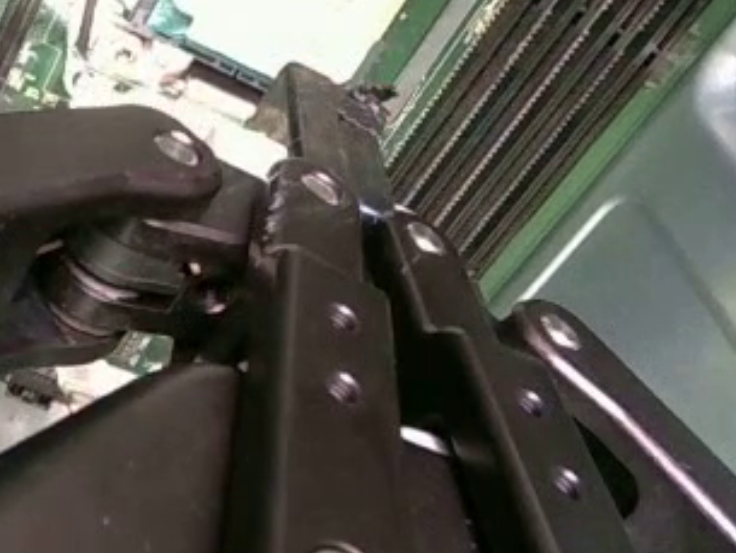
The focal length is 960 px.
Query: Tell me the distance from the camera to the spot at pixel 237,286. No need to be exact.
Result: 12 cm
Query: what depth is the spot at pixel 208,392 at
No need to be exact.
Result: 8 cm
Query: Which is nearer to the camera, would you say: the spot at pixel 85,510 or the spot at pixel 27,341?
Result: the spot at pixel 85,510
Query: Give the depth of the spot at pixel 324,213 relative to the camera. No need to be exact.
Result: 12 cm
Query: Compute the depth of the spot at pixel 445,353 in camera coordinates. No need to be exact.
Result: 10 cm
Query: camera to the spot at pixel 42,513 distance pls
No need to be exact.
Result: 6 cm
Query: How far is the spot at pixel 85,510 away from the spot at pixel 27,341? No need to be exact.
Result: 4 cm
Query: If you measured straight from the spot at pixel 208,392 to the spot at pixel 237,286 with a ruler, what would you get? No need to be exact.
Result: 3 cm
